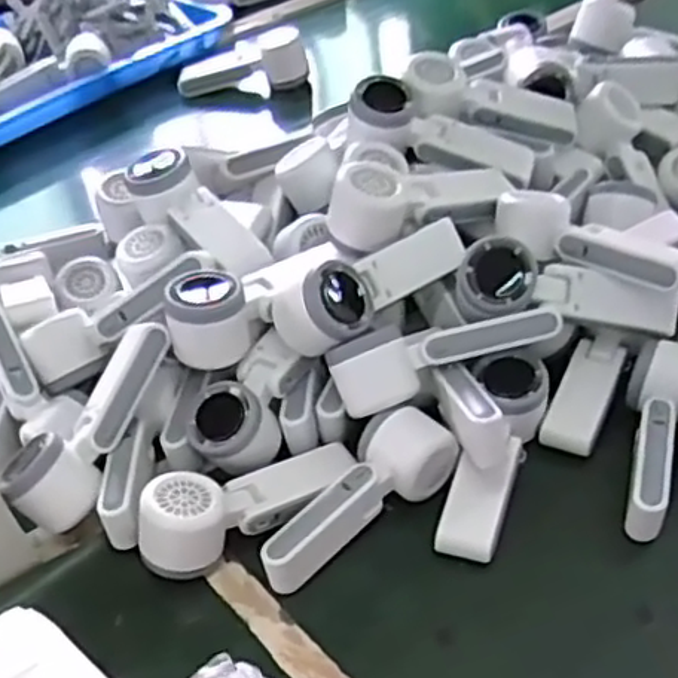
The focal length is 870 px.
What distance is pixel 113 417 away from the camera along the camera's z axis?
635mm

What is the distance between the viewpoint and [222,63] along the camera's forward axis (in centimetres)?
119.8

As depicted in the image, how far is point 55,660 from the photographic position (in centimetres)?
49.7

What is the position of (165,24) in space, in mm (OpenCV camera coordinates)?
(-230, -407, 1263)

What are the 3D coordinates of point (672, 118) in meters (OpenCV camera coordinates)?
(0.325, -0.207, 0.888)

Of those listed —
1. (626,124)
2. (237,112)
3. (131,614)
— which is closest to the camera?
(131,614)

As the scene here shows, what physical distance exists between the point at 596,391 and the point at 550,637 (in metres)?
0.21

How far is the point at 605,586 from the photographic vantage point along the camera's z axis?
56.1 cm

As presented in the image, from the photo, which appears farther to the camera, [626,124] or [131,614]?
[626,124]

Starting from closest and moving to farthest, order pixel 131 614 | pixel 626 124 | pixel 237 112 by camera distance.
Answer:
pixel 131 614, pixel 626 124, pixel 237 112

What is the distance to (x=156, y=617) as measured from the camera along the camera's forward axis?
569 millimetres

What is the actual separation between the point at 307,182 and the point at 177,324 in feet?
0.76

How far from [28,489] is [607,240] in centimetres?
46.1

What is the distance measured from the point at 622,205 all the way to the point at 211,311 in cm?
36.8

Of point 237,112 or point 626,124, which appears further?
point 237,112

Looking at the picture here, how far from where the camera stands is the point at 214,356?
662 mm

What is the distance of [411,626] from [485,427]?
141mm

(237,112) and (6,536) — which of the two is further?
(237,112)

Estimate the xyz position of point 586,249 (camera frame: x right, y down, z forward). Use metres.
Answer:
(0.188, -0.064, 0.675)

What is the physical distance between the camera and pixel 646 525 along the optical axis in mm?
580

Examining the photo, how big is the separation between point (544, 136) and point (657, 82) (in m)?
0.15

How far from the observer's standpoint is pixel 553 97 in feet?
2.83

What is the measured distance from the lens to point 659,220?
709 mm
